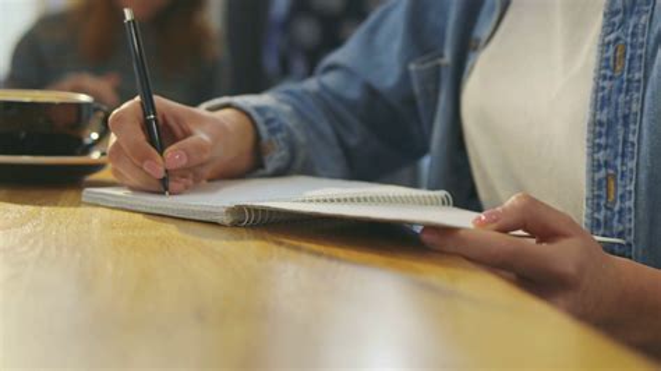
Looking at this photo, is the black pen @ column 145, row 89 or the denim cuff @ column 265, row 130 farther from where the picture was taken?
the denim cuff
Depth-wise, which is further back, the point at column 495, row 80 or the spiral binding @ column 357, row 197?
the point at column 495, row 80
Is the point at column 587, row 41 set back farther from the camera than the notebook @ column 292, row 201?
yes
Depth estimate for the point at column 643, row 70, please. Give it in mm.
933 millimeters
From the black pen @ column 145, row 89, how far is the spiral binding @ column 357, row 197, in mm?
184 millimeters
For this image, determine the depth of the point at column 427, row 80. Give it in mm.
1180 millimeters
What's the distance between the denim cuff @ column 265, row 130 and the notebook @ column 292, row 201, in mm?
245 millimeters
